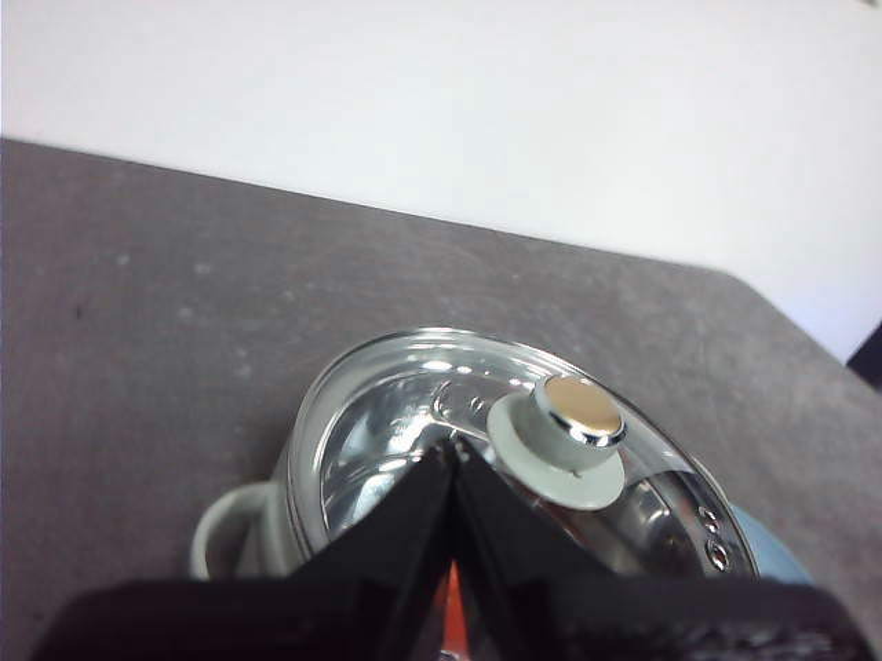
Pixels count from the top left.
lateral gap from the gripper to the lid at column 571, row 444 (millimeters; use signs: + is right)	51
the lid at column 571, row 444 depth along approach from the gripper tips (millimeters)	118
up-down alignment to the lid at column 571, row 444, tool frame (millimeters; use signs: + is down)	67
